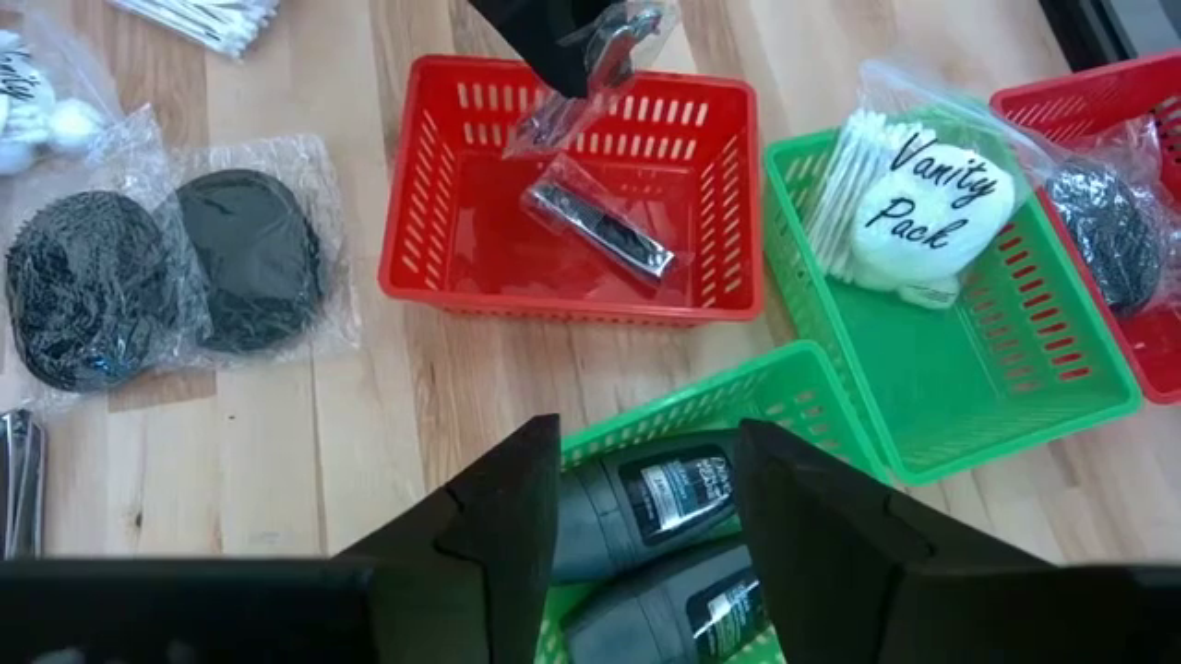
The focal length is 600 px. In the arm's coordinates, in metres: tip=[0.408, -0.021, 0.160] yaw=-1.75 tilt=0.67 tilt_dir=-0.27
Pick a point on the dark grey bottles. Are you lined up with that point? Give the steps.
Dark grey bottles: pixel (650, 522)
Spot straight below the gripper: (597, 484)
Error right in the picture ~ 0.021 m
Error up in the picture ~ -0.015 m
Picture right, in the arm's axes = (cos(yaw), sin(yaw)) = (cos(-1.75), sin(-1.75)) = (-0.178, -0.984)
Picture up, in the arm's axes = (-sin(yaw), cos(yaw)) = (0.984, -0.178)
Move = error right * picture right + error up * picture up = 0.021 * (-0.178, -0.984) + (-0.015) * (0.984, -0.178) = (-0.018, -0.018) m
Goal = tip + move = (0.408, -0.021) + (-0.018, -0.018) = (0.390, -0.039) m
Length of the move = sqrt((-0.018)**2 + (-0.018)**2) = 0.025 m
Lined up (within 0.02 m)? 0.025 >= 0.02, so no
